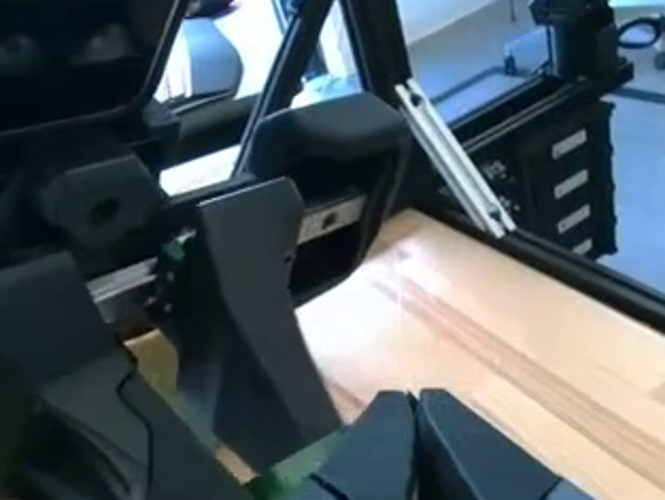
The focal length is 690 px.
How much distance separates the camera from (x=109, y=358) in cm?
12.8

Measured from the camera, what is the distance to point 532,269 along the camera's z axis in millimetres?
533

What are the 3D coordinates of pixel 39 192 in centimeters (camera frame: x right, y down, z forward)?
(-6.1, -1.2, 14.4)

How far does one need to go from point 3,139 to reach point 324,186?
0.289ft

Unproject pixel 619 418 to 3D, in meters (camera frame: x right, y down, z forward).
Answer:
(0.164, 0.096, 0.387)

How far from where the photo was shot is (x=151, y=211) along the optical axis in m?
0.160

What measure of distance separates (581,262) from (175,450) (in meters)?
0.448

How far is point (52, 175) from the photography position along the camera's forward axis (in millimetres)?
146

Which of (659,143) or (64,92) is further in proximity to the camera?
(659,143)

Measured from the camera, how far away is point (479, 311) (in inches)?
19.85

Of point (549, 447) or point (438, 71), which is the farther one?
point (438, 71)

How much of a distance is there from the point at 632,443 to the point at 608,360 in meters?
0.069

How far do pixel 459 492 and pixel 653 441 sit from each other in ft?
1.137

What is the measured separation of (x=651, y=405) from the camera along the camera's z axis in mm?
390

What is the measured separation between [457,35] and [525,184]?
2859 mm

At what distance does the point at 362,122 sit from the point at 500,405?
0.280 meters

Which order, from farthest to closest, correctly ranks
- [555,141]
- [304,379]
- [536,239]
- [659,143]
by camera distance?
[659,143] > [555,141] > [536,239] > [304,379]

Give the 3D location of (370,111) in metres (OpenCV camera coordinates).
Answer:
(0.011, -0.039, 0.198)

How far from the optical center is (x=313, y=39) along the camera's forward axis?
0.550 metres

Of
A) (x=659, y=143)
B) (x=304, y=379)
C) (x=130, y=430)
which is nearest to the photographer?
(x=130, y=430)

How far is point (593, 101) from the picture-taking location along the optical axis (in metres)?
0.735

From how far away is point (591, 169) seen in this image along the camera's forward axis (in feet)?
2.477

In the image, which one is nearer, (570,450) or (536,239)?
(570,450)
